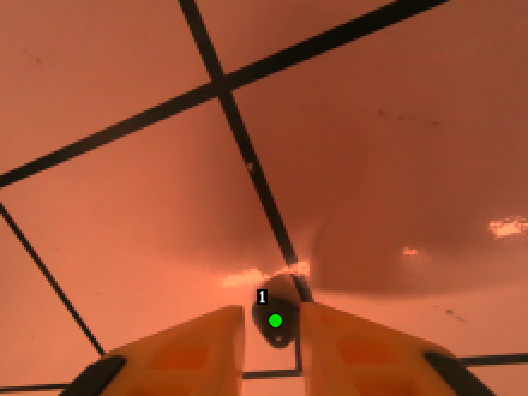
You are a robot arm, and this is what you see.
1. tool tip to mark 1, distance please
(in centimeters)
0.9
